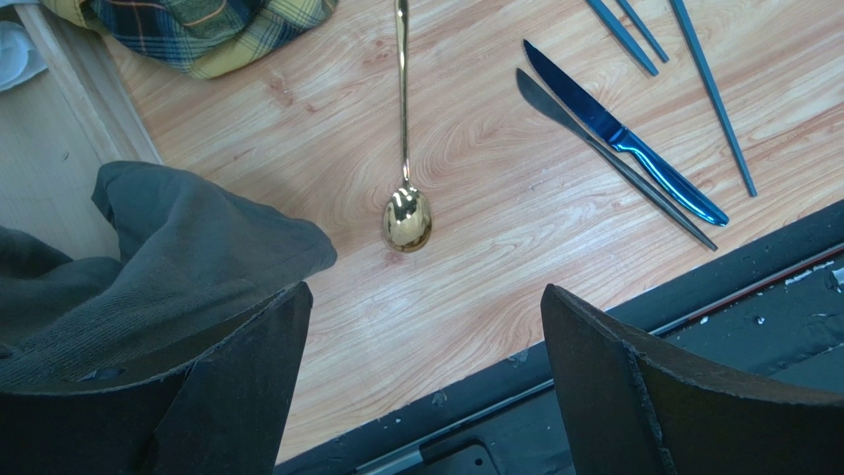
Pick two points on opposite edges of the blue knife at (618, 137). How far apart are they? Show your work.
Real size ≈ 20.2 cm
Opposite edges: (528, 58), (719, 225)
Apparent size = √((719 - 528)² + (225 - 58)²) = 254 px
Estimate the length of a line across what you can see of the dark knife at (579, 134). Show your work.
Real size ≈ 19.3 cm
Opposite edges: (516, 78), (694, 236)
Apparent size = √((694 - 516)² + (236 - 78)²) = 238 px
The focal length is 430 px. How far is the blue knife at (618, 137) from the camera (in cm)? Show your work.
Depth = focal length · real size / apparent size = 430 · 20.2 / 254 = 34.2 cm
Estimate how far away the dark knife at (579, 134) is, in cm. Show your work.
Depth = focal length · real size / apparent size = 430 · 19.3 / 238 = 34.9 cm
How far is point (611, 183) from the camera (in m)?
0.35
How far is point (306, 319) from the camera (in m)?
0.15
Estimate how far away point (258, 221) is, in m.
0.28
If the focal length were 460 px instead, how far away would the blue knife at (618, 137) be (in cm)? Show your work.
Depth = focal length · real size / apparent size = 460 · 20.2 / 254 = 36.6 cm
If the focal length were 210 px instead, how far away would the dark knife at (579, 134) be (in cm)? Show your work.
Depth = focal length · real size / apparent size = 210 · 19.3 / 238 = 17.0 cm
